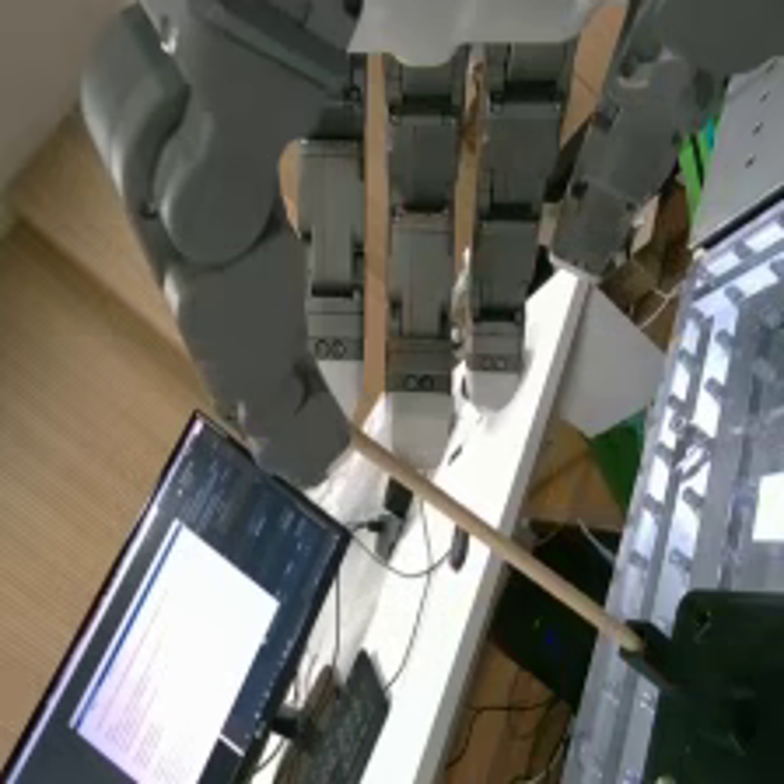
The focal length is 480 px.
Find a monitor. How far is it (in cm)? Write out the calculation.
Position in the image: (180, 666)
Edges: (100, 597), (285, 696)
Size in the image = sqrt((285 - 100)**2 + (696 - 597)**2) = 210 px
Real size ~ 32.5 cm
Distance from the camera = focal length * real size / size in the image = 480 * 32.5 / 210 = 74.3 cm
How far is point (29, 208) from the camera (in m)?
2.236
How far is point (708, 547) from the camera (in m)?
0.218
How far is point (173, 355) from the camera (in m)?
2.452
